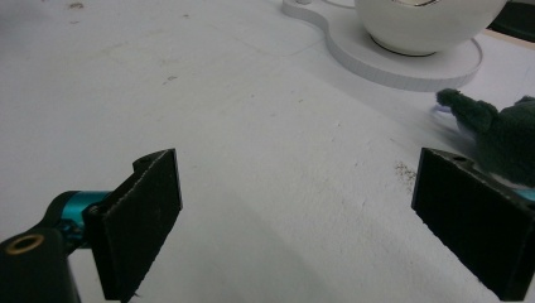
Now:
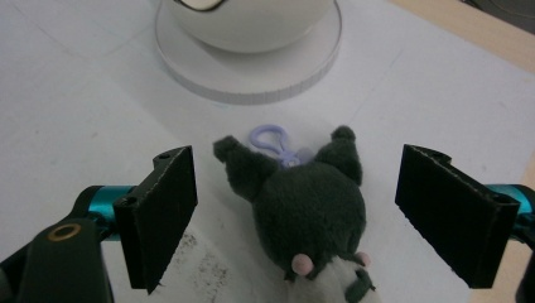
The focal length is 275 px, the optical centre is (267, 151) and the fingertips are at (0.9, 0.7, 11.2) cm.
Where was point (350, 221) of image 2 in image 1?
out of view
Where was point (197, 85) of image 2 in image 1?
[380, 70]
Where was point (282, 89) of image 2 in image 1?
[452, 77]
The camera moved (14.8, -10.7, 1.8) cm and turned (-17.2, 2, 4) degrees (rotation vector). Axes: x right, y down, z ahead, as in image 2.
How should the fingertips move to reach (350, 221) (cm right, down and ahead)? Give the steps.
Same point in image 1: out of view, so can't triangulate
Depth ≈ 14.0 cm
Right of the camera = (x − centre x) × depth ÷ focal length = (350 − 267) × 14.0 ÷ 275 = 4.2 cm
Down from the camera = (y − centre y) × depth ÷ focal length = (221 − 151) × 14.0 ÷ 275 = 3.6 cm
From the fingertips = (right, down, depth) − fingertips = (4.2, 3.6, 14.0) − (0.9, 0.7, 11.2) = (3.3, 2.9, 2.8) cm
Would the fingertips close on that exact spot? no
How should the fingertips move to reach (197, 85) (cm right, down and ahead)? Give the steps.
Same point in image 1: (380, 70)
Lens distortion: small
With the camera's turn undone = (380, 70) rotated by (17.2, -2, -4) degrees = (376, -39)
Parallax in x = 376 − 197 = 179 px
Pixels from centre = 376 − 267 = 109 px
Depth = (focal length × move right − pixels from centre × move ahead) ÷ parallax = (275 × 14.8 − 109 × 1.8) ÷ 179 = (4070 − 196.2) ÷ 179 = 3873.8 ÷ 179 = 21.6 cm
Right of the camera = (x − centre x) × depth ÷ focal length = (197 − 267) × 21.6 ÷ 275 = -5.5 cm
Down from the camera = (y − centre y) × depth ÷ focal length = (85 − 151) × 21.6 ÷ 275 = -5.2 cm
From the fingertips = (right, down, depth) − fingertips = (-5.5, -5.2, 21.6) − (0.9, 0.7, 11.2) = (-6.4, -5.9, 10.4) cm
Would the fingertips close on that exact spot? no
